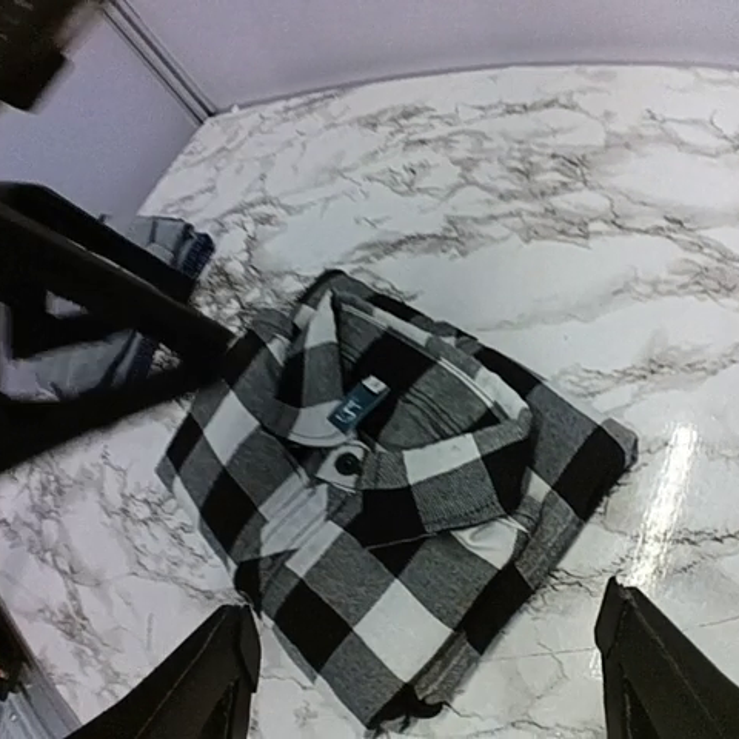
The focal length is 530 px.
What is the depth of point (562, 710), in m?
0.210
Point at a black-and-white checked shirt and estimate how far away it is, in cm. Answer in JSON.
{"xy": [390, 539], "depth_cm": 24.7}
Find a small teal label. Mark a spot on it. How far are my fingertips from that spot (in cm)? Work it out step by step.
Where the fingertips would meet: pixel (416, 634), depth ≈ 9.4 cm
Small teal label: pixel (370, 393), depth ≈ 28.9 cm
Forward = object depth - fingertip depth = 28.9 - 9.4 = 19.5 cm
Right of the fingertips ≈ -2.3 cm
Down from the fingertips ≈ -3.7 cm
Distance = √(forward² + right² + down²) = √(19.5² + (-2.3)² + (-3.7)²) = 20.0 cm
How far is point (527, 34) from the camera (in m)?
0.448
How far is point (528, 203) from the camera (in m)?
0.367
